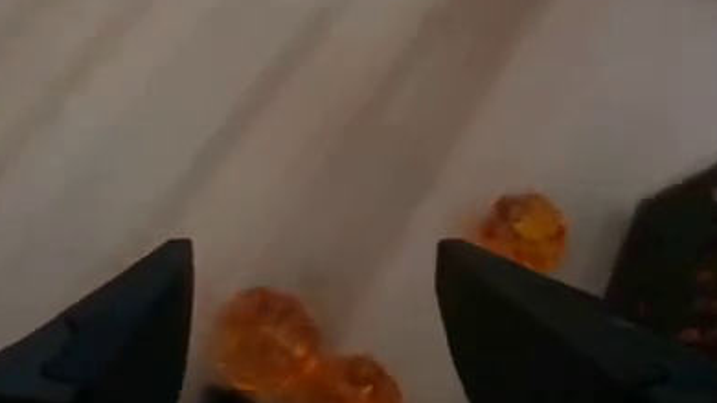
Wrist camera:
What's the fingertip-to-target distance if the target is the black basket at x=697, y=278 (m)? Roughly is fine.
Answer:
0.09 m
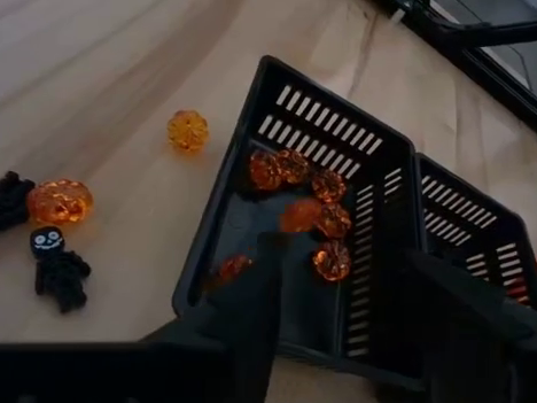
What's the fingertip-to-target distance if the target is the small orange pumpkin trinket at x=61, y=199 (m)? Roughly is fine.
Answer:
0.13 m
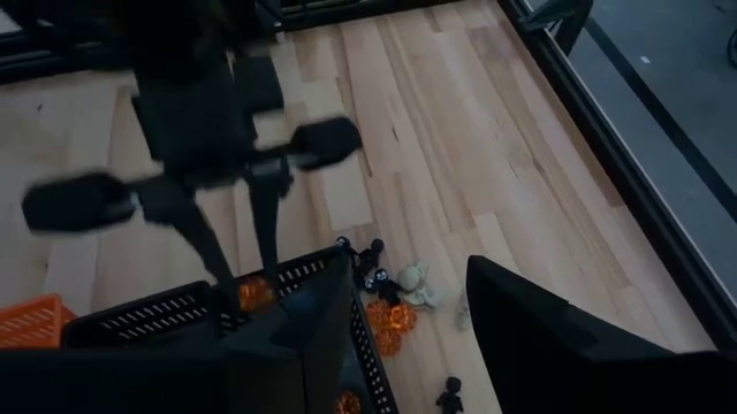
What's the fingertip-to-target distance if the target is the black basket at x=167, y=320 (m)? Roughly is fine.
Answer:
0.28 m
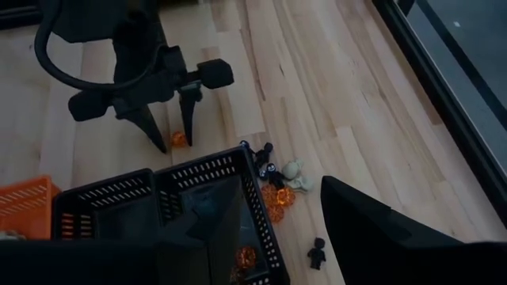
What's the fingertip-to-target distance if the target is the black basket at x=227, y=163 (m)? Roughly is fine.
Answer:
0.21 m
